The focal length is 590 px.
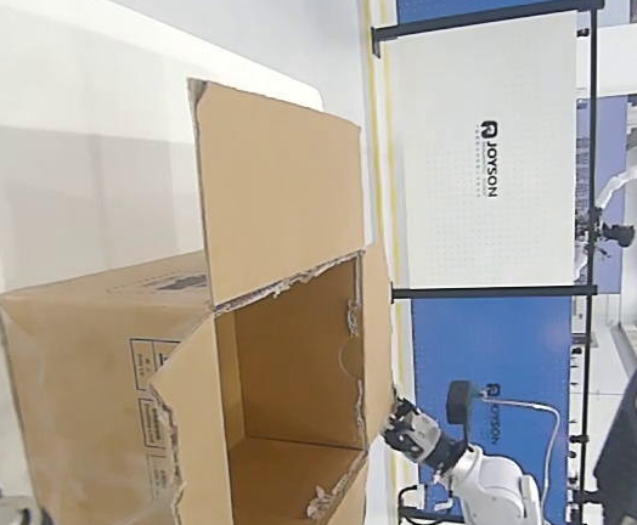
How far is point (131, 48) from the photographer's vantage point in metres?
0.53

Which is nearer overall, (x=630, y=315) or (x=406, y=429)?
(x=406, y=429)

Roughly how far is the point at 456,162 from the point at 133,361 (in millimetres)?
3126

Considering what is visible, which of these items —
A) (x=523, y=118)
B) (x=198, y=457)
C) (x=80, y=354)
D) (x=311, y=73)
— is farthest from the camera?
(x=523, y=118)

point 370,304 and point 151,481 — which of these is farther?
point 370,304

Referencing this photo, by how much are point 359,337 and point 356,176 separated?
0.17 metres

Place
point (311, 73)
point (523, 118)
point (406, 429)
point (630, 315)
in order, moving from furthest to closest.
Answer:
point (630, 315), point (523, 118), point (311, 73), point (406, 429)

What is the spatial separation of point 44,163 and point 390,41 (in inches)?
127.01

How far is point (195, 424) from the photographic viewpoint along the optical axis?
1.025 ft

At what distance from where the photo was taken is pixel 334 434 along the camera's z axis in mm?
643

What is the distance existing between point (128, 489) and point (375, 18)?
3.38 m

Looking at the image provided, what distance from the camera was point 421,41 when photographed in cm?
331.2

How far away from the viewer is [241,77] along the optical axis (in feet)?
2.28

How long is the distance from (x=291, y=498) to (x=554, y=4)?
313.0 centimetres

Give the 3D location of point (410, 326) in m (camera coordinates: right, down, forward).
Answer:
(0.557, 0.386, 3.516)

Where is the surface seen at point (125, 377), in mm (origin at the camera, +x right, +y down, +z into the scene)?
(-115, 68, 347)

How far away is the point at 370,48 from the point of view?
3373 millimetres

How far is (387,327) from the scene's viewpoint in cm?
69.5

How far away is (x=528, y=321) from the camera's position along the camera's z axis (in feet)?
10.58

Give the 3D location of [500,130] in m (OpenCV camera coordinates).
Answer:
(0.966, -0.697, 3.169)

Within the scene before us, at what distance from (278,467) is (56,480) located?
0.856ft

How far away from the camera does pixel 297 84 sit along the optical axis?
840 mm

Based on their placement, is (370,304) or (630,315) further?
(630,315)
